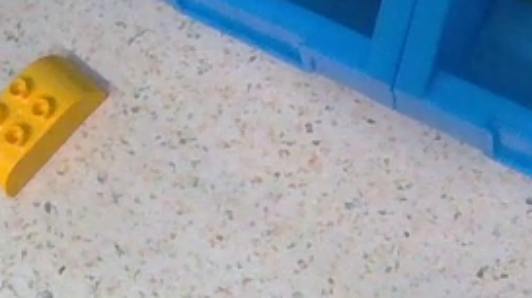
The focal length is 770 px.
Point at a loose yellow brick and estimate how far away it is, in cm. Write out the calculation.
Location: (34, 121)
Edge pixels: (4, 89), (61, 145)
Size in the image = √((61 - 4)² + (145 - 89)²) = 80 px
Physical size ≈ 3.6 cm
Depth = focal length × physical size / size in the image = 770 × 3.6 / 80 = 34.6 cm
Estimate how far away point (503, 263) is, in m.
0.32
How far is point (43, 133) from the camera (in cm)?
33.7
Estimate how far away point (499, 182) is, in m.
0.33
